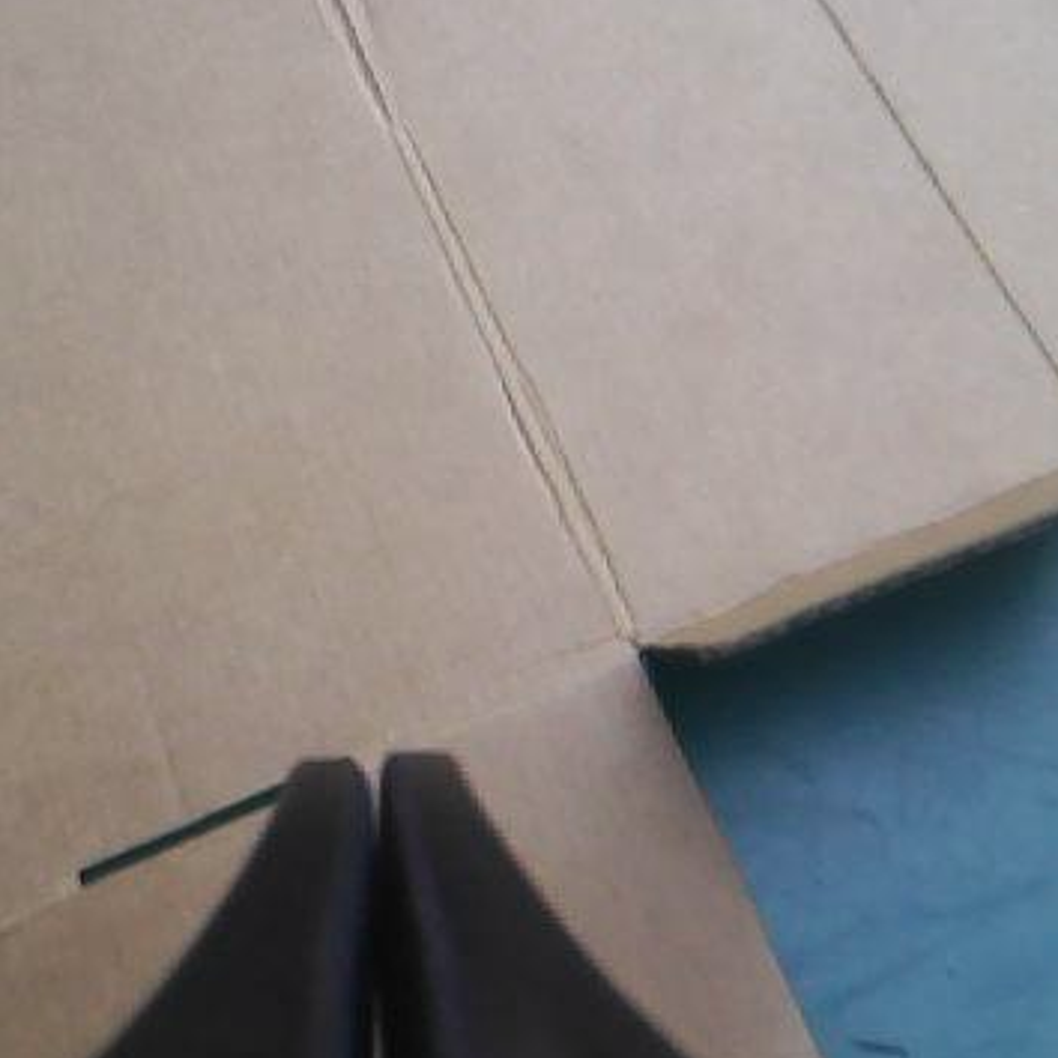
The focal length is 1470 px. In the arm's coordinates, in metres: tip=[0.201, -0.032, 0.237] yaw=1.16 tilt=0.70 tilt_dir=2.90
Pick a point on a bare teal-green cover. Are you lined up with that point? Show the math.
Bare teal-green cover: at (1032, 853)
Going straight down, the gripper lands at: (501, 928)
Gap right in the picture: about 0.098 m
Gap up in the picture: about 0.011 m
Picture right, in the arm's axes = (cos(yaw), sin(yaw)) = (cos(1.16), sin(1.16)) = (0.399, 0.917)
Picture up, in the arm's axes = (-sin(yaw), cos(yaw)) = (-0.917, 0.399)
Move = gap right * picture right + gap up * picture up = 0.098 * (0.399, 0.917) + 0.011 * (-0.917, 0.399) = (0.029, 0.094) m
Goal = tip + move = (0.201, -0.032) + (0.029, 0.094) = (0.230, 0.062) m
Distance to move = sqrt(0.029^2 + 0.094^2) = 0.098 m
Lined up (within 0.02 m)? 0.098 >= 0.02, so no
